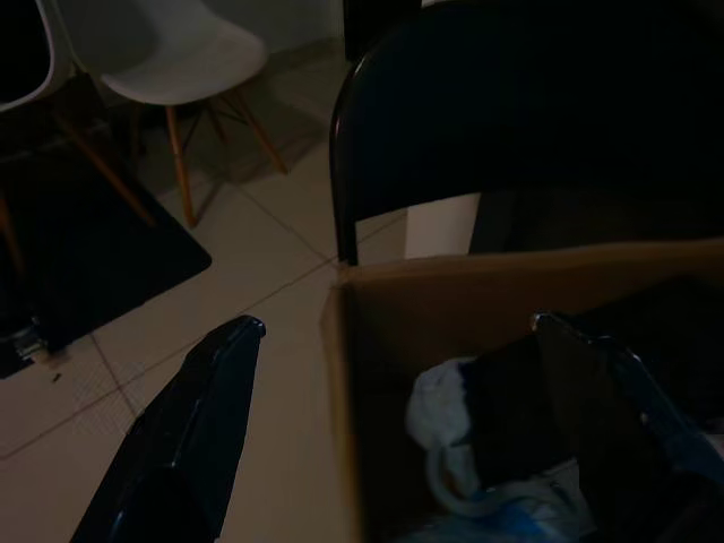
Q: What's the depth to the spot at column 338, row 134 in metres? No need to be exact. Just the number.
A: 0.44
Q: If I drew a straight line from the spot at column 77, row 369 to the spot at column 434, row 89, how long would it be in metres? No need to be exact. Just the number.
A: 1.00
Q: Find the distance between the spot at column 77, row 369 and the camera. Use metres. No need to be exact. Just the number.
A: 1.03
